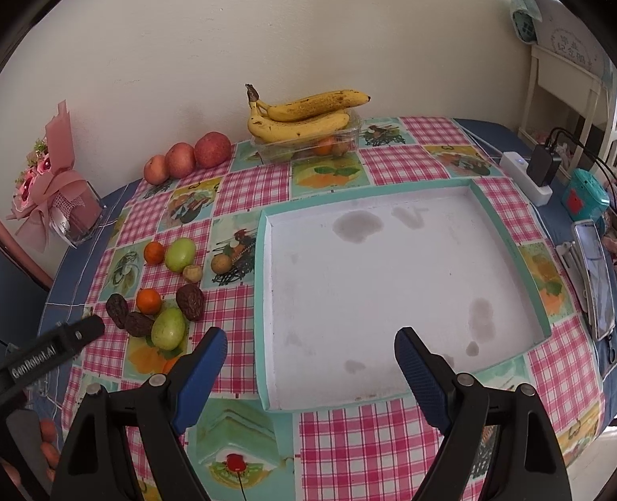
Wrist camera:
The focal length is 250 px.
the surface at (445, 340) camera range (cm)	19.5
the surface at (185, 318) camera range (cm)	26.3
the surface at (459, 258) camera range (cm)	24.2
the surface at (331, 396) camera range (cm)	18.8
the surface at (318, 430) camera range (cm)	17.0
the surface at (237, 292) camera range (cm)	27.3
